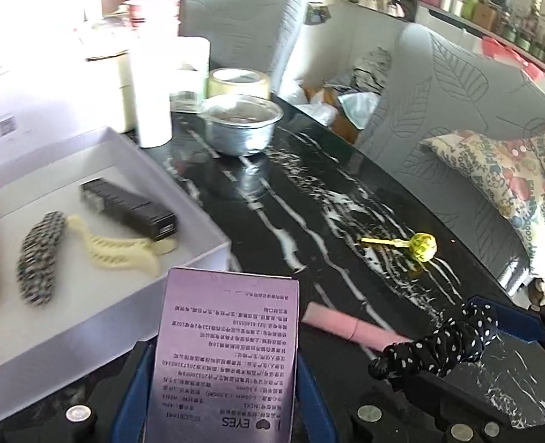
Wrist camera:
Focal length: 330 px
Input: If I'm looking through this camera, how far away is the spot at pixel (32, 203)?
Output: 28.9 centimetres
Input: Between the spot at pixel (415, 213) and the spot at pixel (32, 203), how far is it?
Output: 43.9 centimetres
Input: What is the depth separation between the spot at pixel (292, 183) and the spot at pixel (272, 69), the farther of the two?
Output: 23.1 centimetres
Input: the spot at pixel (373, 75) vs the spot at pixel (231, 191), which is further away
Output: the spot at pixel (373, 75)
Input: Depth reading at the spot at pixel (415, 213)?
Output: 37.3 centimetres
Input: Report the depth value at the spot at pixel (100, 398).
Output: 7.1 centimetres
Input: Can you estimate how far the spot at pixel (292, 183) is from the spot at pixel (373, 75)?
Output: 180.1 centimetres
